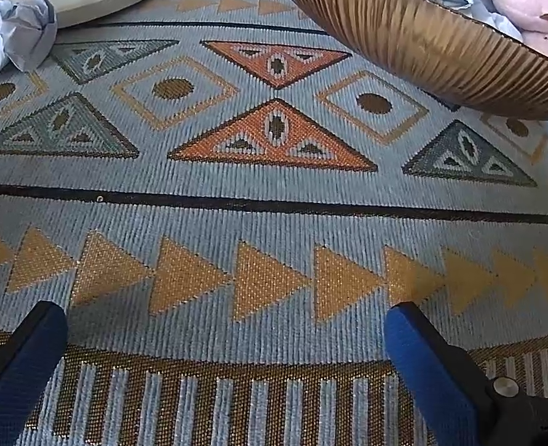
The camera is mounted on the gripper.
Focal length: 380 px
> what's the real distance the surface at (463, 15) to the surface at (49, 194)
(Unit: centimetres) Number only.
16.7
> Report the point-to-point distance between the surface at (459, 140) and the surface at (164, 22). (Unit: centimetres) Number only.
18.3
> what depth is the surface at (512, 332) at
(Unit: centimetres) Number only.
12.5
> Camera-to-surface at (73, 106) range? (Unit: centimetres) Number only.
15.7
